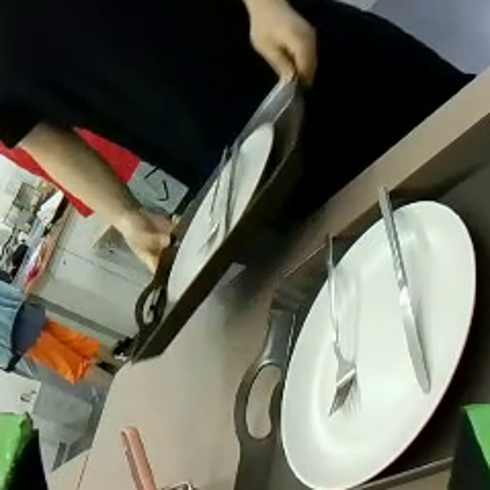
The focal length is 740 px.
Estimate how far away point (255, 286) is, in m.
0.967
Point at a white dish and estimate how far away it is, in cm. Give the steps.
Pixel: (341, 450)
Edge pixels: (318, 488), (440, 203)
Apparent size = √((440 − 318)² + (488 − 203)²) = 310 px
True size ≈ 25.3 cm
Distance = focal length × true size / apparent size = 740 × 25.3 / 310 = 60.4 cm
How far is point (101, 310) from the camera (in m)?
4.726
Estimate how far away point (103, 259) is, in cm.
464.0
